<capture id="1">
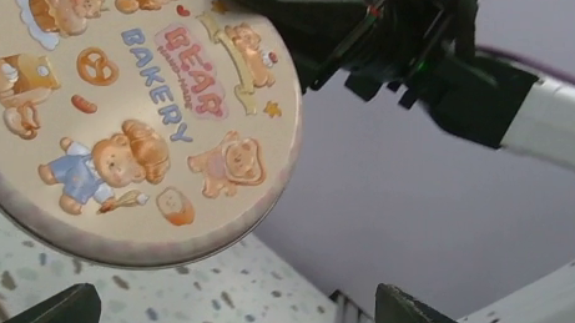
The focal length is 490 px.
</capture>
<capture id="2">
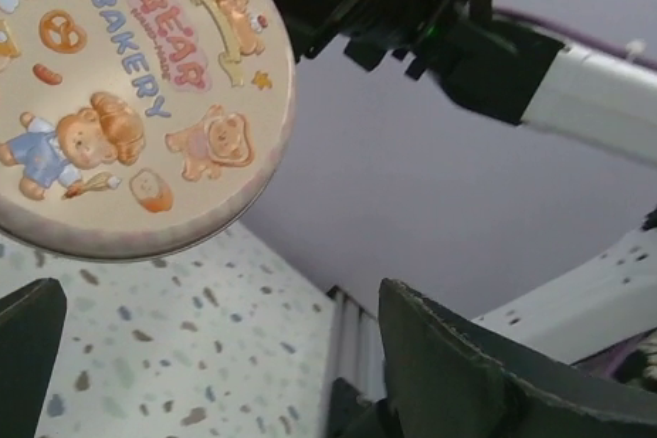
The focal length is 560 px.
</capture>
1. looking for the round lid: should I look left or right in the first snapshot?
left
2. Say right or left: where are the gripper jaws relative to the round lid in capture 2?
right
